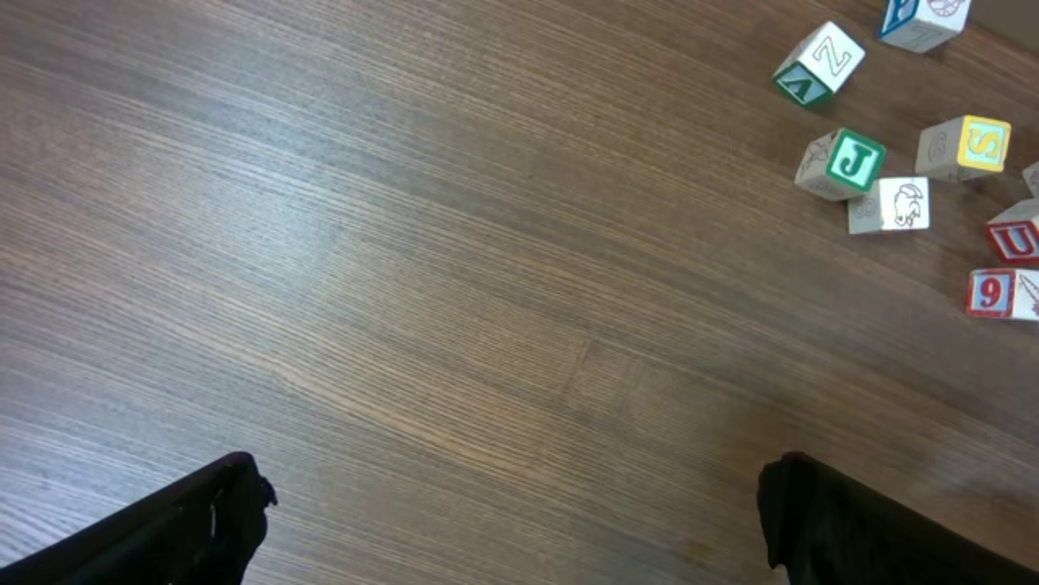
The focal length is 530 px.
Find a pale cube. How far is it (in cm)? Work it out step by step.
Location: (828, 56)
Edges: (799, 46), (840, 86)
Size in pixels = sqrt((840 - 799)**2 + (86 - 46)**2) = 57 px
Physical size ~ 3.3 cm
Distance = focal length * physical size / size in pixels = 530 * 3.3 / 57 = 30.7 cm
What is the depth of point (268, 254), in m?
0.31
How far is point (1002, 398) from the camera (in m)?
0.35
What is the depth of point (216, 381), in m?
0.31
